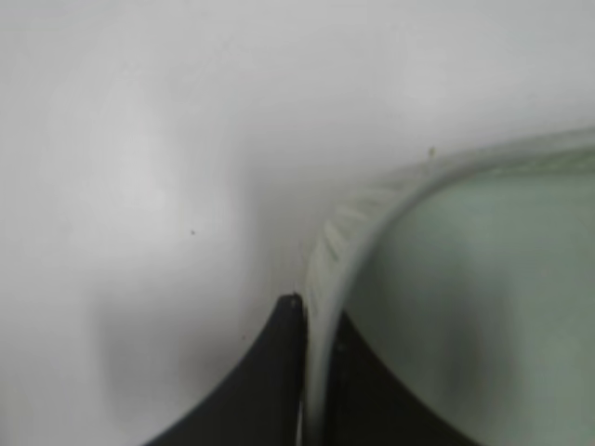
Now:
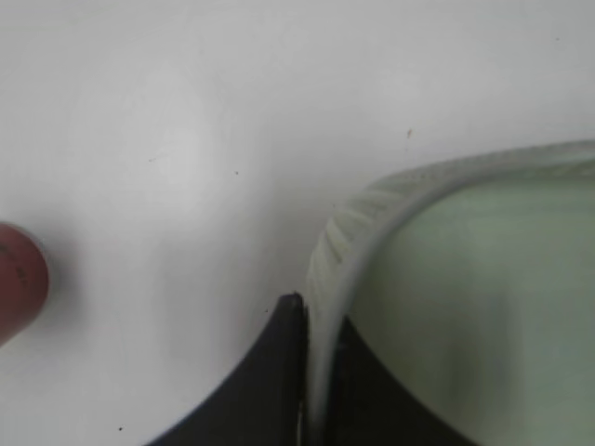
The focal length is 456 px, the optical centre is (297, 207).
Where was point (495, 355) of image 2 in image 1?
out of view
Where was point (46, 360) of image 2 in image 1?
out of view
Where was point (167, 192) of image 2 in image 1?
[107, 275]
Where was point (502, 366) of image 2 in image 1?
out of view
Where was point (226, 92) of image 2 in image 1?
[181, 123]
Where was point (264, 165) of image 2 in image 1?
[245, 224]
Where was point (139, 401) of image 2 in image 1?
out of view
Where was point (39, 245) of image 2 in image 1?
out of view
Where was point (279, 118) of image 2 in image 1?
[262, 154]
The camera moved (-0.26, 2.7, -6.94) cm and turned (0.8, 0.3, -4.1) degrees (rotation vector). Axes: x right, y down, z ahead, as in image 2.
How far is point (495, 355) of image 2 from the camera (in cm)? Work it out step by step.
Match in image 1: out of view, so can't triangulate
Depth by eye ≈ 20.4 cm
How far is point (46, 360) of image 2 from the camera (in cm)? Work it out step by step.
Match in image 1: out of view, so can't triangulate
Depth by eye ≈ 22.2 cm
